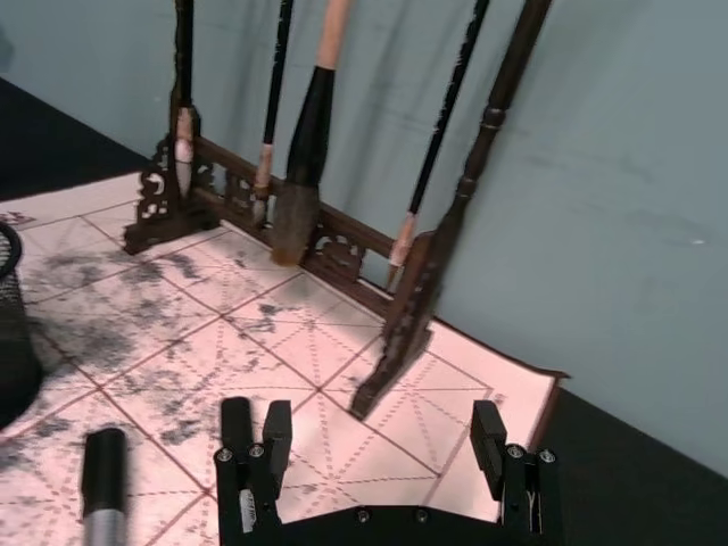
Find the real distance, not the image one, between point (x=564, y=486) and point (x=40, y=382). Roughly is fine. Approx. 342 millimeters
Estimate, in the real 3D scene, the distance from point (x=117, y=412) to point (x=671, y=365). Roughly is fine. Approx. 392 millimeters
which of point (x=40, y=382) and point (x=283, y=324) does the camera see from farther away Point (x=283, y=324)
